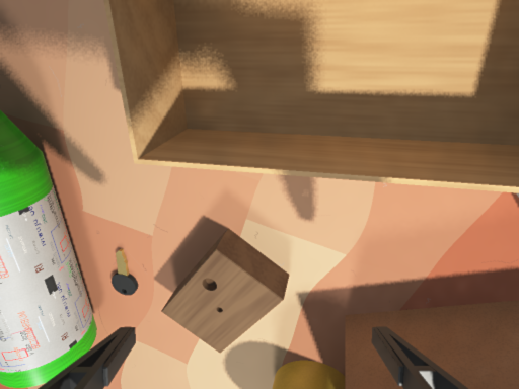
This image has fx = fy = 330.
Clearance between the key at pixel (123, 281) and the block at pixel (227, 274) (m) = 0.03
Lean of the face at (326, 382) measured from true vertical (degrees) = 1
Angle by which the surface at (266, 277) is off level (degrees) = 90
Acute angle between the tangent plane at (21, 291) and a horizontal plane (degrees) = 53
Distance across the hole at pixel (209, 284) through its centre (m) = 0.01
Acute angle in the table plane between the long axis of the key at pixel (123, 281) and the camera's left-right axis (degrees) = 79
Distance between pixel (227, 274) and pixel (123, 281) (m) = 0.09
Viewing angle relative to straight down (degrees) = 29
